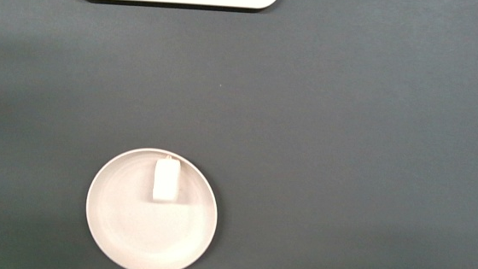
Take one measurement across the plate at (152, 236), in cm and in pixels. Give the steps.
Actual size: about 19.8 cm
Edge pixels: (86, 211), (216, 211)
Size in pixels = 216 - 86 = 130 px
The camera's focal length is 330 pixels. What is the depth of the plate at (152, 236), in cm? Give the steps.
Depth = focal length * actual size / size in pixels = 330 * 19.8 / 130 = 50.3 cm
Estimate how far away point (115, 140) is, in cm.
50.2
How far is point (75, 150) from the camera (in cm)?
50.4
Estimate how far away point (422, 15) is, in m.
0.469
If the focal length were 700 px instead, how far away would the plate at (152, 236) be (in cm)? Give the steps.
Depth = focal length * actual size / size in pixels = 700 * 19.8 / 130 = 106.6 cm
